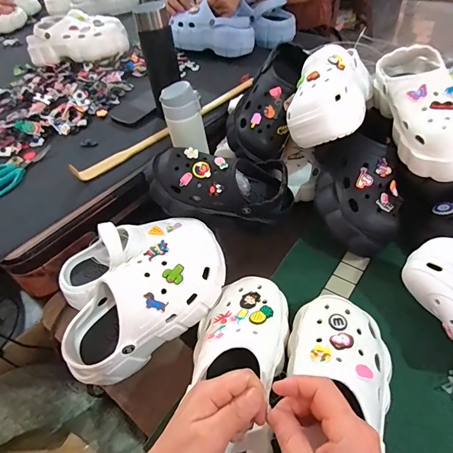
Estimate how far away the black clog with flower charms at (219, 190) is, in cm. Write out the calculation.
Endpoints: (146, 179), (290, 191)
Physical size ≈ 24.5 cm
Apparent size = √((290 − 146)² + (191 − 179)²) = 144 px
Focal length ≈ 360 px
Distance from the camera = focal length × physical size ÷ apparent size = 360 × 24.5 ÷ 144 = 61.2 cm
